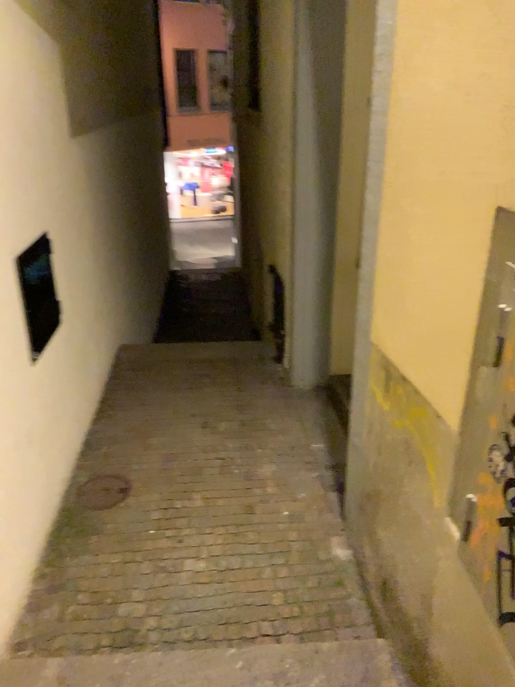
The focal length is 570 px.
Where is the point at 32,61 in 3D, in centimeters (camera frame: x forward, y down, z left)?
(255, -122, 100)

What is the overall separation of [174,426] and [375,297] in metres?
1.90

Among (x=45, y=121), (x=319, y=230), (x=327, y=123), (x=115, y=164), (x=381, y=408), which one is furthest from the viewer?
(x=115, y=164)

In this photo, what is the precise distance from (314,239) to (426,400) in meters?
2.25

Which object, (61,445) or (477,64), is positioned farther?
(61,445)

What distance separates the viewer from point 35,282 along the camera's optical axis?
2455 millimetres

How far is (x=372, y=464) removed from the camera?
7.45ft

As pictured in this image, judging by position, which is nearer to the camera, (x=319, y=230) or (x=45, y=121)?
(x=45, y=121)

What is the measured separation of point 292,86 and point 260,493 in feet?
8.36

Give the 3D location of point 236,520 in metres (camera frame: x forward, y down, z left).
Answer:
(2.83, 0.91, 0.10)

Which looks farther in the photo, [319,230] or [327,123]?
[319,230]

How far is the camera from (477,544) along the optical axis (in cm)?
132

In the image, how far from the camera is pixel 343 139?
3.45 metres

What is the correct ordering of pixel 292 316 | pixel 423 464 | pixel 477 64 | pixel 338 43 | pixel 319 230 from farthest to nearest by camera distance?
pixel 292 316, pixel 319 230, pixel 338 43, pixel 423 464, pixel 477 64

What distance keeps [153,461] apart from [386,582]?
1.59 meters

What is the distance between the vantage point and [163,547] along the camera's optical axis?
2.66 metres

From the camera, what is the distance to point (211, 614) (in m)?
2.30

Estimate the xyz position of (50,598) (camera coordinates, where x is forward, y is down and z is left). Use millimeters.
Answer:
(2402, 1102, 863)

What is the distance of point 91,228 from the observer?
3715 mm

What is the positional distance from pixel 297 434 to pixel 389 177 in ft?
6.45

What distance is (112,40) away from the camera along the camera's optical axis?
459 cm

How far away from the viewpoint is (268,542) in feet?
8.81

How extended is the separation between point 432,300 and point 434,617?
0.90 metres
